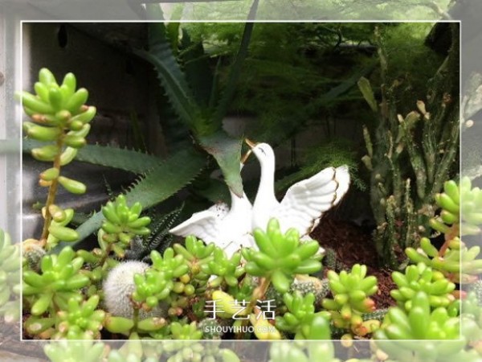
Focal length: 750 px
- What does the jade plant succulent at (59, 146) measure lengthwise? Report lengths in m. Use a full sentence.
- The actual length of the jade plant succulent at (59, 146) is close to 0.105 metres.
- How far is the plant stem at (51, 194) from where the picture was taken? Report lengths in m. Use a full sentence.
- The image puts the plant stem at (51, 194) at a depth of 0.481 metres.
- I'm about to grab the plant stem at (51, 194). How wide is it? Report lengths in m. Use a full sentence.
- For the plant stem at (51, 194), the width is 0.004 metres.
